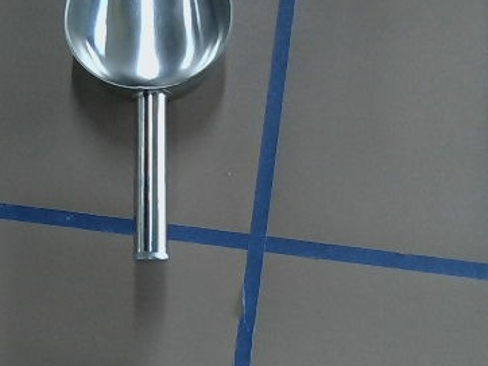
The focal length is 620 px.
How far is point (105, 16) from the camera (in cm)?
37.3
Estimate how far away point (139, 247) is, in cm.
33.3
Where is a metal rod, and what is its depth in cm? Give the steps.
Position in the image: (151, 245)
Endpoints: (151, 91), (151, 259)
Apparent size = 259 − 91 = 168 px
Actual size ≈ 9.6 cm
Distance from the camera = focal length × actual size ÷ apparent size = 620 × 9.6 ÷ 168 = 35.4 cm
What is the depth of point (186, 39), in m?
0.372
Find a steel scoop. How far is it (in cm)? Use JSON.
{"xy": [148, 0], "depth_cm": 37.7}
